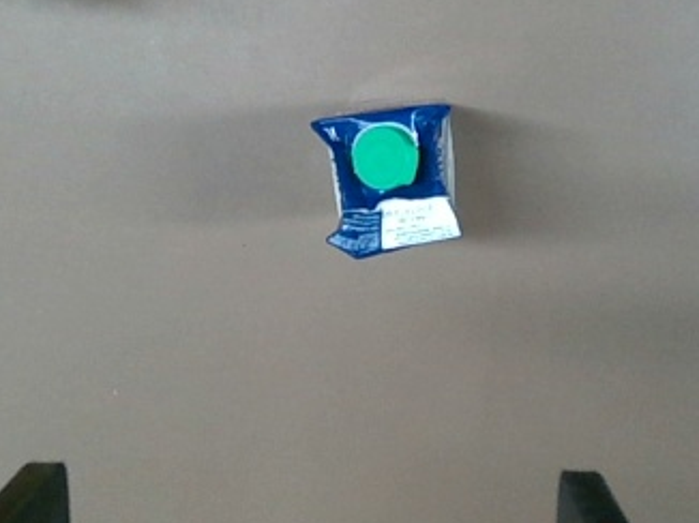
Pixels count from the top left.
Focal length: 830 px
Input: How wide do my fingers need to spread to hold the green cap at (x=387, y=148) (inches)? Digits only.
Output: 1.3
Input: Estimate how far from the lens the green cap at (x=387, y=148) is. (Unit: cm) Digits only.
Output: 40.3
